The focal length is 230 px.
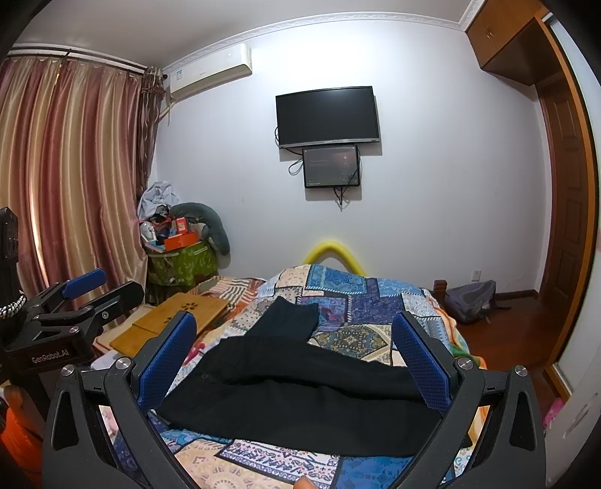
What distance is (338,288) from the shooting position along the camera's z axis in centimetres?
93.2

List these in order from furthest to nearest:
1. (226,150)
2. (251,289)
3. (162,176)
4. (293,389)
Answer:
(162,176) > (226,150) > (251,289) > (293,389)

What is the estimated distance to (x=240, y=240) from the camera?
1931mm

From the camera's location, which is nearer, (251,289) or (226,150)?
(251,289)

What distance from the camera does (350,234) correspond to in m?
1.70

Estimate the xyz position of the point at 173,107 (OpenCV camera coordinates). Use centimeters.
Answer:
(-120.6, -141.5, 175.9)

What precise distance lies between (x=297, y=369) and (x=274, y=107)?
176.8cm

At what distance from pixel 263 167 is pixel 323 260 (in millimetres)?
866

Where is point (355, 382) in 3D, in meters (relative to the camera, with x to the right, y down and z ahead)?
(0.120, 0.260, 0.391)

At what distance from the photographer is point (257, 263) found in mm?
1951

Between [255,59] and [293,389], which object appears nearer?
[293,389]

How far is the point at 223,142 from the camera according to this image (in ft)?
5.71

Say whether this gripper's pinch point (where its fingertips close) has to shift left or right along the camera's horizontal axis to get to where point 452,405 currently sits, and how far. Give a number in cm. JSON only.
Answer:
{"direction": "right", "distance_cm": 4.8}

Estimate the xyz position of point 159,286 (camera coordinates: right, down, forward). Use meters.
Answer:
(-1.188, 0.326, 1.780)

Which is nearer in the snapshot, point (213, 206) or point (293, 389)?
point (293, 389)

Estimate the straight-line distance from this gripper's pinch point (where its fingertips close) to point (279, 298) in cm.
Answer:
76.9

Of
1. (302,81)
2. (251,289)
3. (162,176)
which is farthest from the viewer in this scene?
(162,176)

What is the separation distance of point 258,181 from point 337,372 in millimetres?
1593

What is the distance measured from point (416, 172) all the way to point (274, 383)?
5.301 ft

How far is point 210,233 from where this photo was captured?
5.967 ft

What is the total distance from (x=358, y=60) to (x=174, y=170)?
1.89 metres

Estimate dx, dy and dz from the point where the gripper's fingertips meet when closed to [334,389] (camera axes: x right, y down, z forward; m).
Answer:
(0.077, 0.233, 0.256)

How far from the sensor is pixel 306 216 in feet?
5.72

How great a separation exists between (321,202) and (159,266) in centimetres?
137.4

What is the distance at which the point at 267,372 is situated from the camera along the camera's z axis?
18.01 inches

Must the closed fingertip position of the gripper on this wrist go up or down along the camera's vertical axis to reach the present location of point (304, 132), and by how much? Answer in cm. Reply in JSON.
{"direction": "up", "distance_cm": 87.1}

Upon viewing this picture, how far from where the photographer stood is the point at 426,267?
1.61 metres
